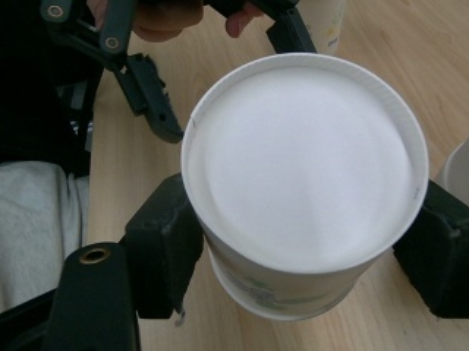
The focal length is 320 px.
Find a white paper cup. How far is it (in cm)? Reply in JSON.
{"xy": [305, 154], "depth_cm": 8.1}
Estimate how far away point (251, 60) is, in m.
0.374
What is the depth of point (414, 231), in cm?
8.3
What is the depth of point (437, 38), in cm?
35.6
